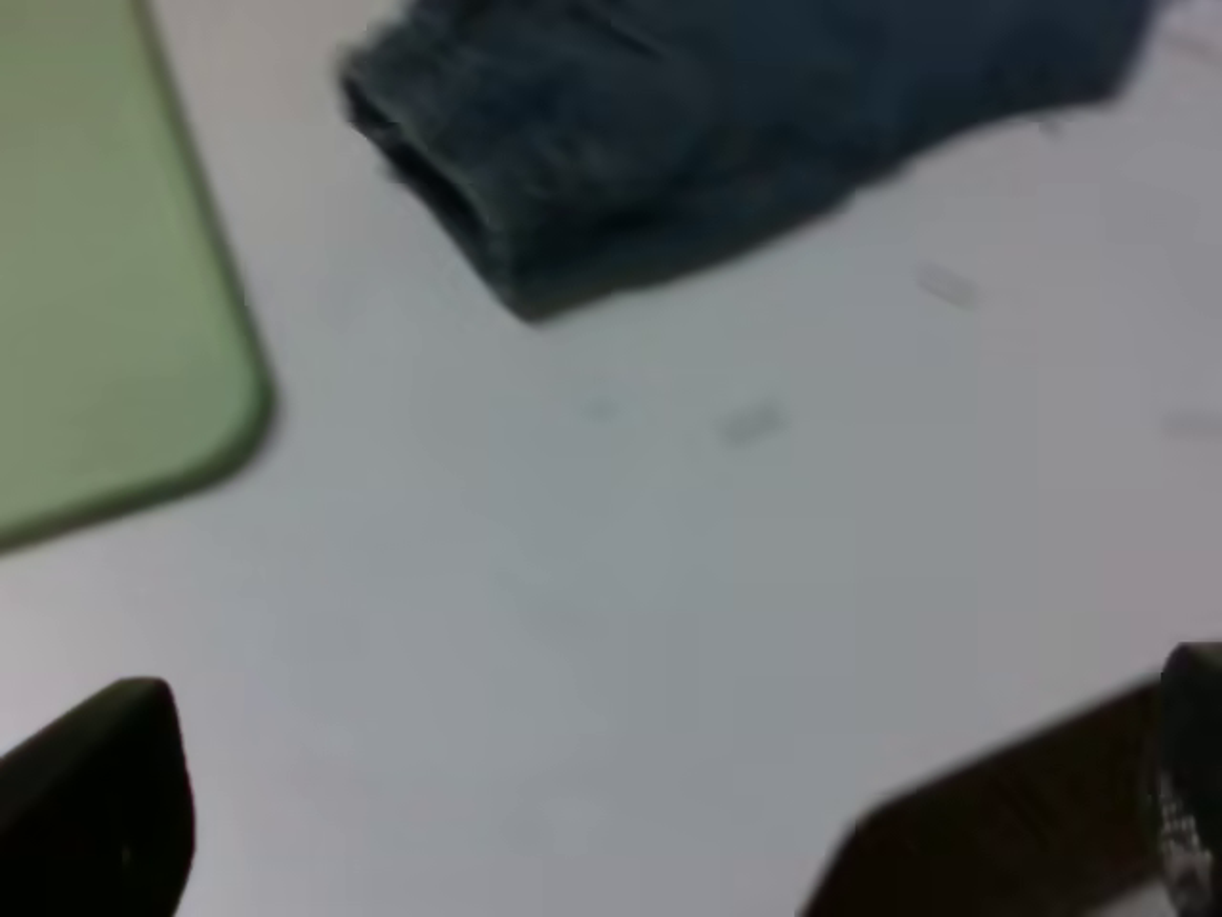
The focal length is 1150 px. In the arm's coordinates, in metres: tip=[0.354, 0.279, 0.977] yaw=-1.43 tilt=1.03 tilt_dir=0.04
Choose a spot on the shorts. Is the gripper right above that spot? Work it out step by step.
Shorts: at (707, 115)
Going straight down, the gripper lands: below the picture
Gap right in the picture ≈ 0.059 m
Gap up in the picture ≈ 0.321 m
Picture right, in the arm's axes = (cos(yaw), sin(yaw)) = (cos(-1.43), sin(-1.43)) = (0.140, -0.990)
Picture up, in the arm's axes = (-sin(yaw), cos(yaw)) = (0.990, 0.140)
Move = gap right · picture right + gap up · picture up = 0.059 · (0.140, -0.990) + 0.321 · (0.990, 0.140) = (0.326, -0.013) m
New position = tip + move = (0.354, 0.279) + (0.326, -0.013) = (0.680, 0.266) m
Distance to move = √(0.326² + (-0.013)²) = 0.326 m
Lined up (within 0.02 m)? 0.326 ≥ 0.02, so no
